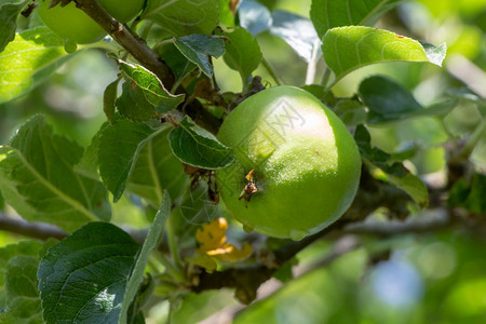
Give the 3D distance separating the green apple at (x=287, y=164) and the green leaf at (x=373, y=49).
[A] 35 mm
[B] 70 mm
B
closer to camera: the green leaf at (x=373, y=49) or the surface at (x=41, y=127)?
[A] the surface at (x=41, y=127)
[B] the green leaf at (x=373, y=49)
B
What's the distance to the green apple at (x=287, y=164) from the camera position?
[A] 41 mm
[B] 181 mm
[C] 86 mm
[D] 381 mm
D
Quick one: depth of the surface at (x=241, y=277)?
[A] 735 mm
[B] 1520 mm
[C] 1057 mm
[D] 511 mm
D
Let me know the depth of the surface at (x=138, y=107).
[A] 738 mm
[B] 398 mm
B
